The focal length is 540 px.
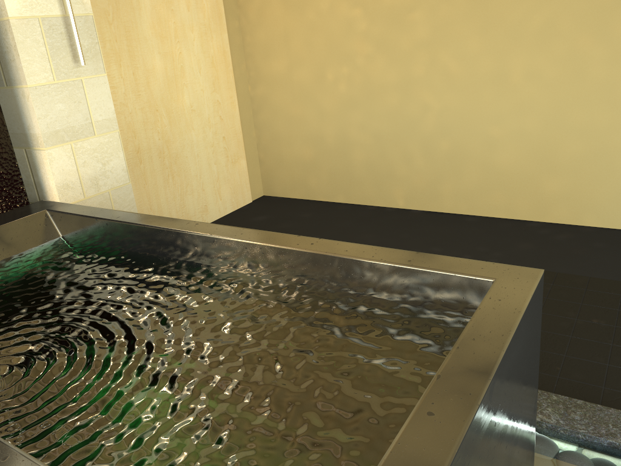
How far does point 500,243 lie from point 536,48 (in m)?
1.19

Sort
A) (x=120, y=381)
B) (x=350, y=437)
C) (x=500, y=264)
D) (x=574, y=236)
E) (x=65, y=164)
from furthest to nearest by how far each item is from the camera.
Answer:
(x=574, y=236)
(x=65, y=164)
(x=500, y=264)
(x=120, y=381)
(x=350, y=437)

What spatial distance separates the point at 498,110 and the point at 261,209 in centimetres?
198

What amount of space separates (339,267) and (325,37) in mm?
2836

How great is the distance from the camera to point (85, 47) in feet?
9.29

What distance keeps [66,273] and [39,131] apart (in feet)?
3.65

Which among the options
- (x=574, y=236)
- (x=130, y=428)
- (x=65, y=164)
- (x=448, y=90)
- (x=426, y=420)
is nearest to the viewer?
(x=426, y=420)

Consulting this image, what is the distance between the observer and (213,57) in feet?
13.4

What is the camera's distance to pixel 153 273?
1.82 meters

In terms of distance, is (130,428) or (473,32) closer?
(130,428)

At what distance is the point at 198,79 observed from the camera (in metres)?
3.97

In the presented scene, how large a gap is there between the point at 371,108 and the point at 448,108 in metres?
0.58

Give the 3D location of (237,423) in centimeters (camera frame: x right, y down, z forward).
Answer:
(-15, 40, 107)

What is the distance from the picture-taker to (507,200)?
364 centimetres

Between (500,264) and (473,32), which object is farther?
(473,32)

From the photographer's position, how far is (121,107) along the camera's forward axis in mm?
3441

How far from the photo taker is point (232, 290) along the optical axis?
164 cm

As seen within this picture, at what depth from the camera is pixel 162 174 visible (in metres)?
3.78

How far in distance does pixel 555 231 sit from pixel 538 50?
1114 millimetres

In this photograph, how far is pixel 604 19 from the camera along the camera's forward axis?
2.99 meters

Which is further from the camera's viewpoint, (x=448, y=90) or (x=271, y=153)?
(x=271, y=153)

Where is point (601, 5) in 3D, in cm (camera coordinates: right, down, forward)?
(161, -122, 298)

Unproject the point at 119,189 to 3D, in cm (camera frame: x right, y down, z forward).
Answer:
(-110, -21, 310)
